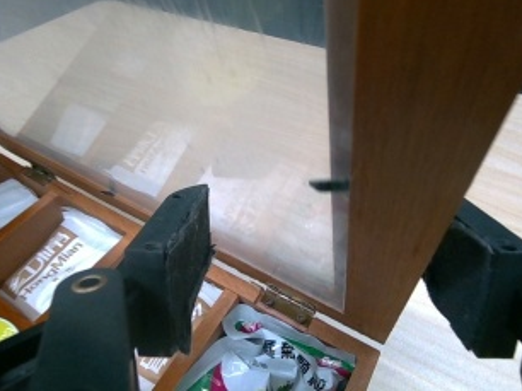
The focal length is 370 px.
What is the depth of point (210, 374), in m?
0.15
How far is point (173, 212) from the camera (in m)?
0.08
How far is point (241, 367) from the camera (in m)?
0.15
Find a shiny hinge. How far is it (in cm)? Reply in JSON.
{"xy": [294, 308], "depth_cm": 15.9}
